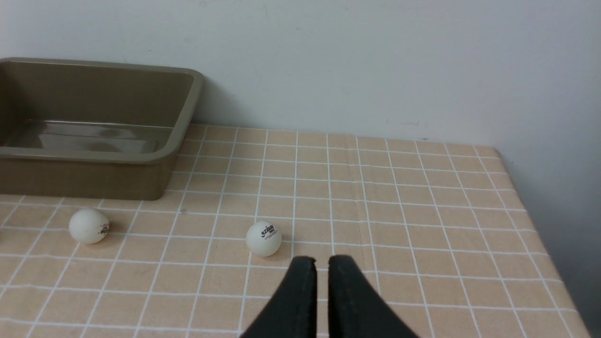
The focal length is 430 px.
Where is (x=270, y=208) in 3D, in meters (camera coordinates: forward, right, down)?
(0.553, -0.039, 0.051)

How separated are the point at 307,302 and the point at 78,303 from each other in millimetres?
421

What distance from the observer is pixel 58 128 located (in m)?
0.66

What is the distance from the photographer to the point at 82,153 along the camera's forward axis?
0.47 metres

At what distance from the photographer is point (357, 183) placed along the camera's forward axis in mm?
605

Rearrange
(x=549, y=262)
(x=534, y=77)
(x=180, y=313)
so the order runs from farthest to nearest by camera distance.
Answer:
(x=534, y=77) → (x=549, y=262) → (x=180, y=313)

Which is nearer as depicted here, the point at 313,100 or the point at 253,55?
the point at 253,55

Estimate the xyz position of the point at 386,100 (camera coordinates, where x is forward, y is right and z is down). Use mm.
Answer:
(660, 132, -105)

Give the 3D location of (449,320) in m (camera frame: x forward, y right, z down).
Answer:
(0.440, 0.153, 0.156)

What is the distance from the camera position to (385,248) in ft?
1.68

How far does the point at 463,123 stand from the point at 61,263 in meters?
0.58

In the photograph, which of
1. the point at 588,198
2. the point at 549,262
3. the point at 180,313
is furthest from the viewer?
the point at 588,198

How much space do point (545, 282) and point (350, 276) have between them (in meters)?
0.48

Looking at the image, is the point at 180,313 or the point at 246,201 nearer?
the point at 180,313

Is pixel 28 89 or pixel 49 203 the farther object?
pixel 28 89

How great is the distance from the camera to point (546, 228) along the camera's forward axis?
0.81 metres

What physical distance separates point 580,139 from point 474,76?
0.717 ft

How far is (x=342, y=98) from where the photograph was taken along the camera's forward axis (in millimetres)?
662

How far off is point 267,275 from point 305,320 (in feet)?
1.31

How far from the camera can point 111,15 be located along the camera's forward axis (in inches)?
23.83

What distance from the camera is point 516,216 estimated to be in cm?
57.0

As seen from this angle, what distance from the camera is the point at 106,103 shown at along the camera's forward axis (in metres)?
0.66

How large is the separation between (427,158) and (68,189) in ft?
1.63
